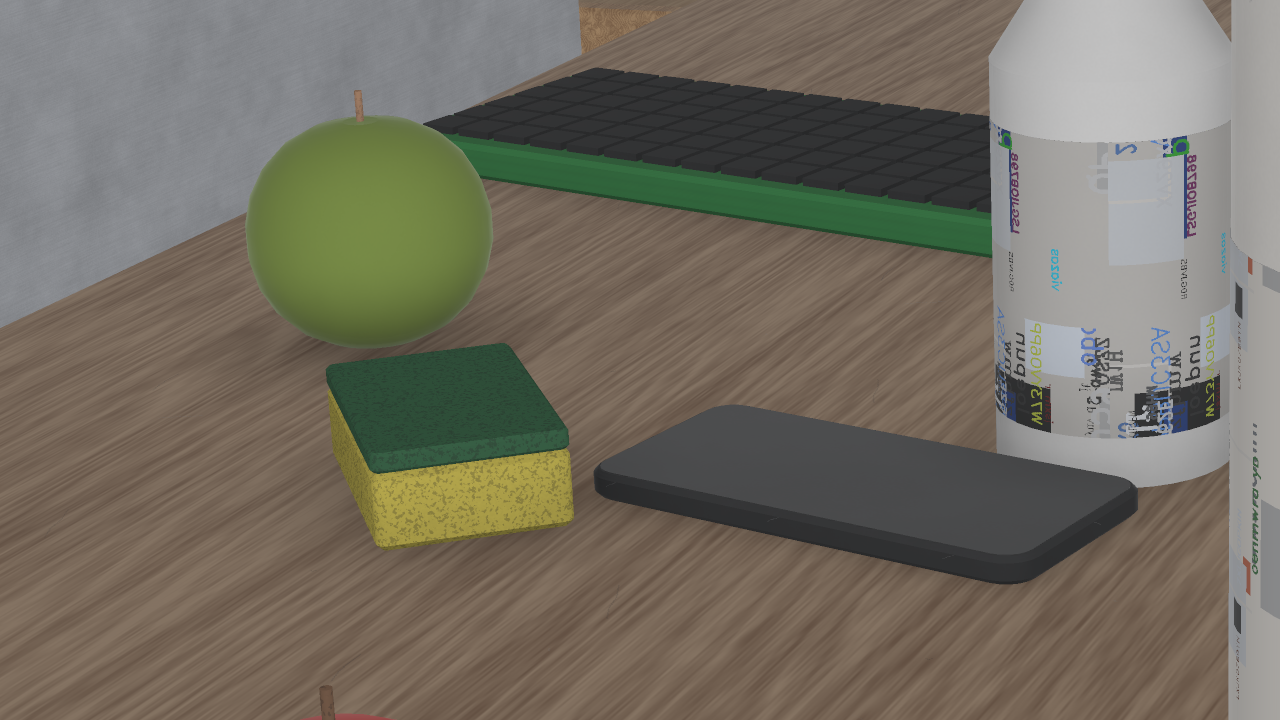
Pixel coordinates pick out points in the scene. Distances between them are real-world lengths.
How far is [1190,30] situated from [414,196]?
10.72 inches

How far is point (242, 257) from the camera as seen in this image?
1164mm

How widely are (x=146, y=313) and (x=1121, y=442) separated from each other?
0.381 m

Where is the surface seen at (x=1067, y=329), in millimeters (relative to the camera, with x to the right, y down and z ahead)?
(119, -9, 876)

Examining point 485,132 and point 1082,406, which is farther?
point 485,132

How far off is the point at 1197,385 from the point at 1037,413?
4.5cm

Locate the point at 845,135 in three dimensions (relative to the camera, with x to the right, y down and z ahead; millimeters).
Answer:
(80, -87, 1220)

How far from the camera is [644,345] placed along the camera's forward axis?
40.77 inches

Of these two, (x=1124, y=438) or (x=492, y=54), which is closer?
(x=1124, y=438)

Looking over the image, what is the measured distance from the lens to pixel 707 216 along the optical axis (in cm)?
118.3

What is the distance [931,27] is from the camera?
4.852 feet

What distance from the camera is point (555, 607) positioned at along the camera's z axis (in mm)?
825

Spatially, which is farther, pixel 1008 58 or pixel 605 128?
pixel 605 128

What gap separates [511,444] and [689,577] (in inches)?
2.61

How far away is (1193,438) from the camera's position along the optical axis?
34.89 inches

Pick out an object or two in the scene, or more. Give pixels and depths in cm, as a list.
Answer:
- phone (870, 492): 87.0 cm

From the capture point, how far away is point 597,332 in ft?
3.451

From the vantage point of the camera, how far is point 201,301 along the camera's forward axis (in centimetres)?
111.2
